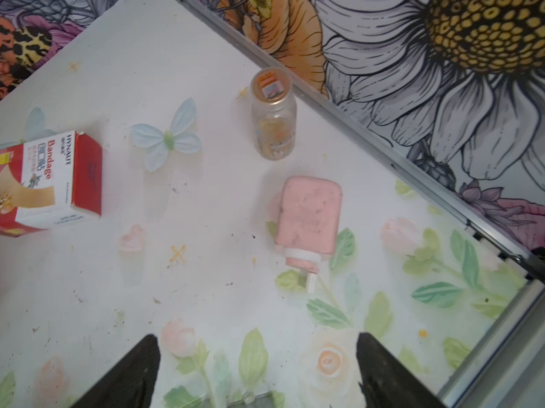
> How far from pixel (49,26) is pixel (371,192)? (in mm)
571mm
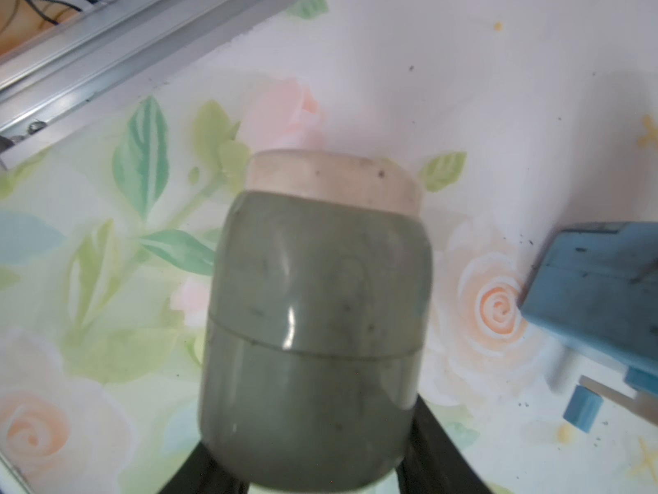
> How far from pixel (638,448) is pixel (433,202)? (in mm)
202mm
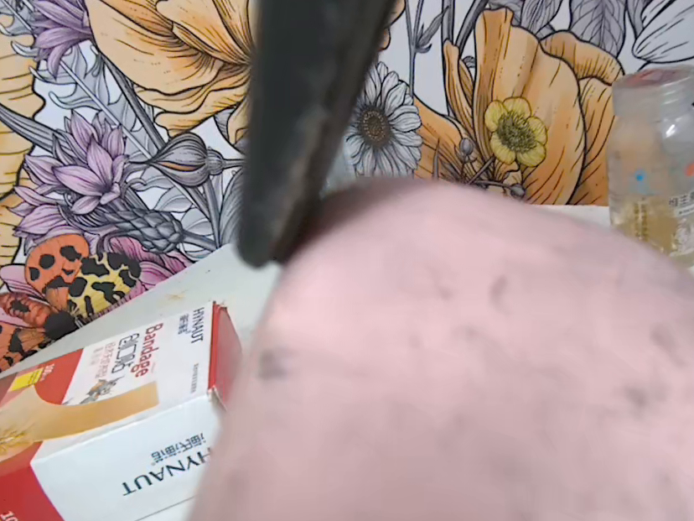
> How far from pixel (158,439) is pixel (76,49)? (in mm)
375mm
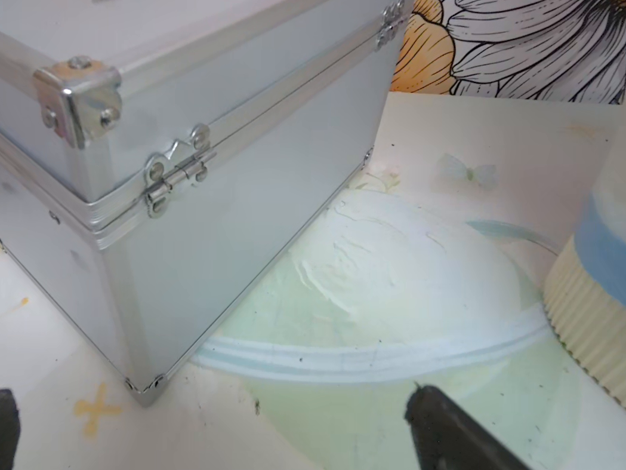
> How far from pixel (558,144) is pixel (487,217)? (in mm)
135mm
